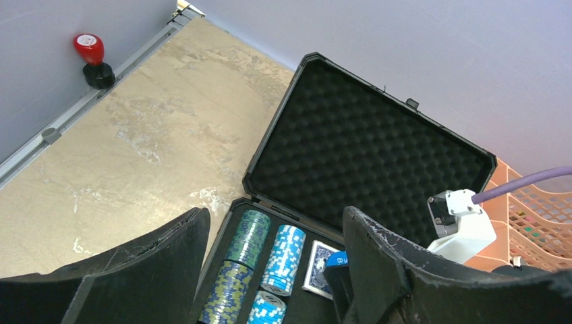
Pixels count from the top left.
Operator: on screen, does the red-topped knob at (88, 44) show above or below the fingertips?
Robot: In the image, the red-topped knob at (88, 44) is above the fingertips.
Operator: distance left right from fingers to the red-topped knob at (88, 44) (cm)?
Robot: 27.7 cm left, roughly.
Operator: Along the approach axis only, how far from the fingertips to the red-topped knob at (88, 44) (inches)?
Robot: 12.5 in or so.
